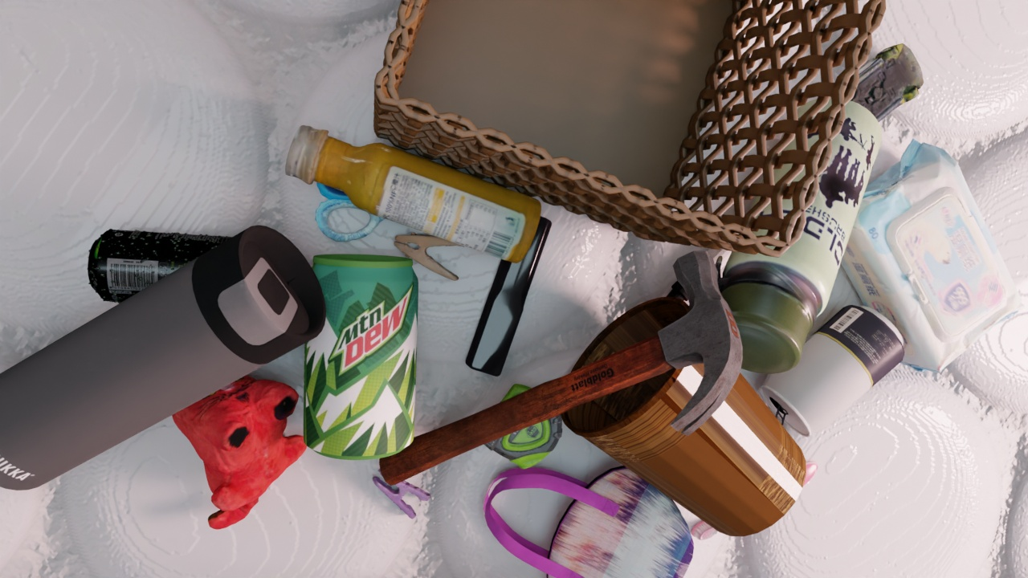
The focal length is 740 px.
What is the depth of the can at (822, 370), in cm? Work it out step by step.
Opposite edges: (777, 418), (888, 319)
True size across the view ≈ 12.9 cm
Apparent size = sqrt((888 - 777)^2 + (418 - 319)^2) = 149 px
Distance from the camera = focal length * true size / apparent size = 740 * 12.9 / 149 = 64.1 cm
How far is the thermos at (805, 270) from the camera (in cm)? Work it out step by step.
Opposite edges: (869, 110), (742, 365)
True size across the view ≈ 21.7 cm
Apparent size = sqrt((869 - 742)^2 + (365 - 110)^2) = 285 px
Distance from the camera = focal length * true size / apparent size = 740 * 21.7 / 285 = 56.3 cm
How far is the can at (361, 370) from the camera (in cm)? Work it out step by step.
Opposite edges: (363, 254), (357, 459)
True size across the view ≈ 15.5 cm
Apparent size = sqrt((363 - 357)^2 + (459 - 254)^2) = 205 px
Distance from the camera = focal length * true size / apparent size = 740 * 15.5 / 205 = 56.0 cm
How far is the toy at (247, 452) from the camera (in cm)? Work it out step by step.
Opposite edges: (206, 396), (246, 516)
True size across the view ≈ 9.7 cm
Apparent size = sqrt((246 - 206)^2 + (516 - 396)^2) = 126 px
Distance from the camera = focal length * true size / apparent size = 740 * 9.7 / 126 = 57.0 cm
